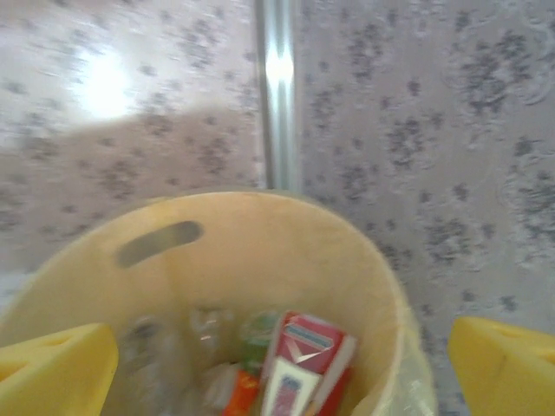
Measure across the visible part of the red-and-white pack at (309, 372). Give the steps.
Real size ~ 6.2 cm
Endpoints: (266, 358), (343, 383)
Size in the image = sqrt((343 - 266)**2 + (383 - 358)**2) = 81 px
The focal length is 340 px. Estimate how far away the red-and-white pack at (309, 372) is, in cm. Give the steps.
Depth = focal length * real size / size in the image = 340 * 6.2 / 81 = 26.0 cm
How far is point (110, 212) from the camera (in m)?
0.395
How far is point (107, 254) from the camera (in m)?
0.302
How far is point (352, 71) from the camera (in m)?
0.310
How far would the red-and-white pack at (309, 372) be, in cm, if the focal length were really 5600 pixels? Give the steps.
Depth = focal length * real size / size in the image = 5600 * 6.2 / 81 = 428.6 cm
